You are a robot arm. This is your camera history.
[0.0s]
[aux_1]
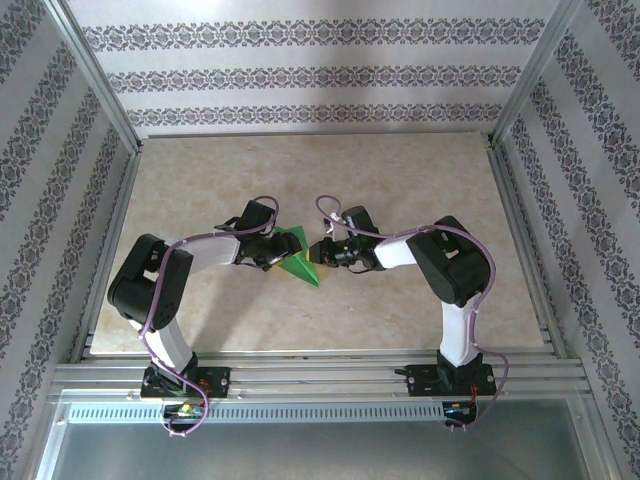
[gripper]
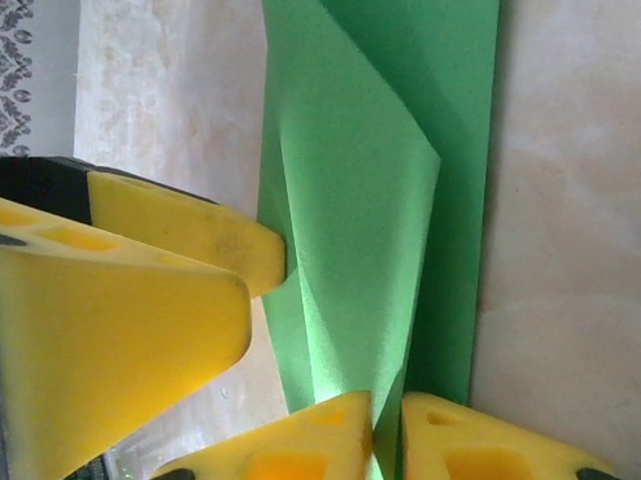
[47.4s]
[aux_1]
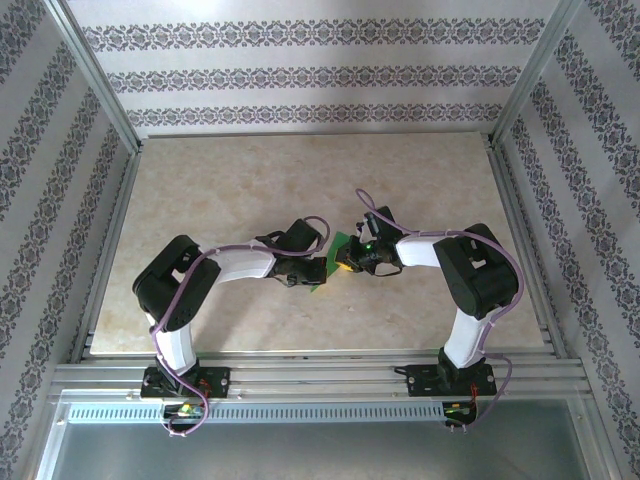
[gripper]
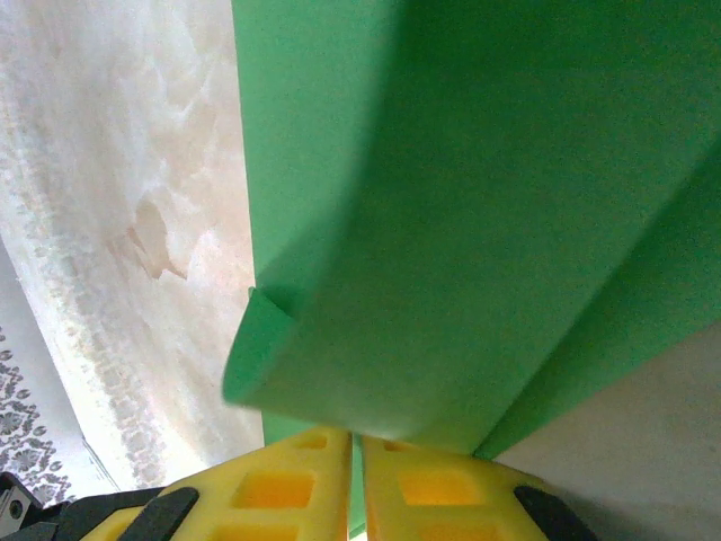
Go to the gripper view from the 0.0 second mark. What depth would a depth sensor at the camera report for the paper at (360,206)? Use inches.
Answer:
4 inches
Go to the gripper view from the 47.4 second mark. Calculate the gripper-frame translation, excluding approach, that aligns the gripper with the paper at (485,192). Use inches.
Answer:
1 inch to the right, then 2 inches up
